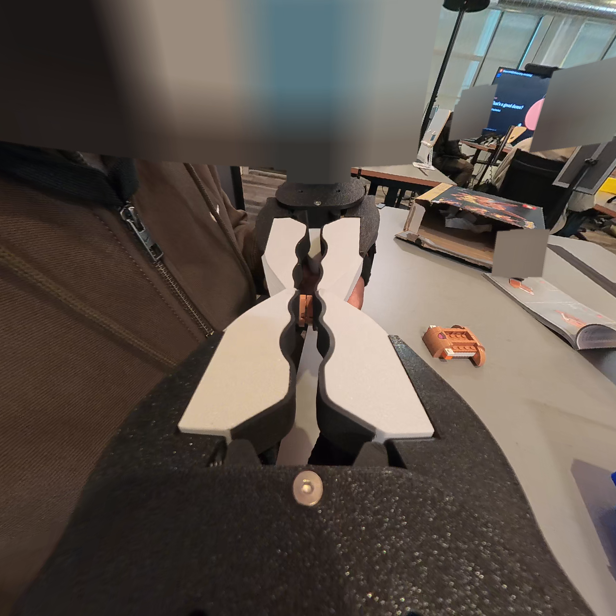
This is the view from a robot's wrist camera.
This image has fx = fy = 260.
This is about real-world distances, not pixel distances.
| est. distance the point at (x=264, y=495) to the point at (x=571, y=52) | 26.4 ft |
| the point at (x=585, y=44) / the point at (x=370, y=187) distance | 18.9 ft |
| distance camera to the point at (x=47, y=478) | 0.3 ft |
| measured depth of the point at (x=585, y=44) | 14.9 ft |
